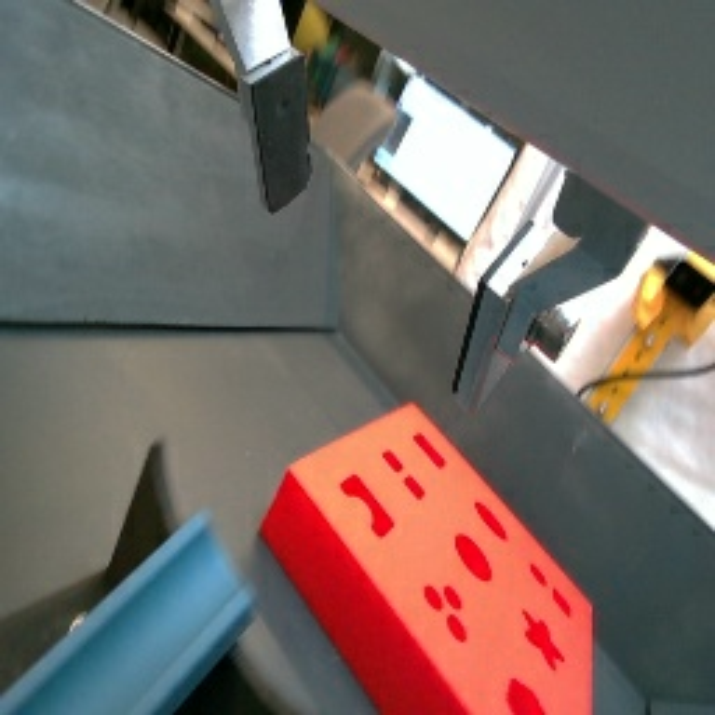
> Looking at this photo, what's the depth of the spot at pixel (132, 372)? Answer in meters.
0.347 meters
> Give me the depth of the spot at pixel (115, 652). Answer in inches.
6.5 inches
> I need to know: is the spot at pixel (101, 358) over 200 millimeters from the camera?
Yes
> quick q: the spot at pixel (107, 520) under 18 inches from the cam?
Yes
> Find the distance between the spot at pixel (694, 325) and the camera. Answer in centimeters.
50.4 centimeters
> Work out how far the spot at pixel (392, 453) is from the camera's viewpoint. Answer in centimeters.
38.9 centimeters
